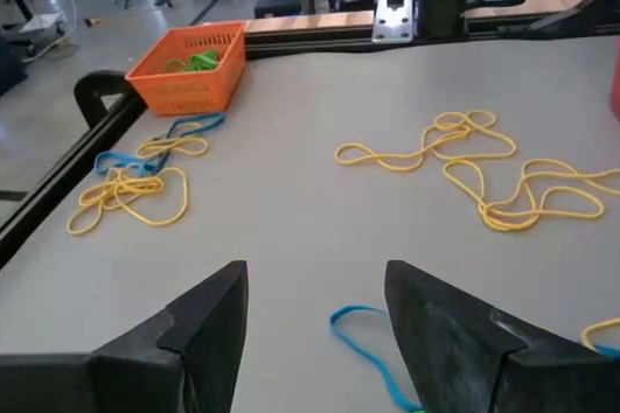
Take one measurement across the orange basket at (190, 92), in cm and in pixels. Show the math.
Actual span ~ 14.9 cm
Opposite edges: (127, 74), (245, 65)
Apparent span = sqrt((245 - 127)**2 + (74 - 65)**2) = 118 px
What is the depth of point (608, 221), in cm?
26.0
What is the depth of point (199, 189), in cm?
35.1
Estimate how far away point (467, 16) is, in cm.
49.0
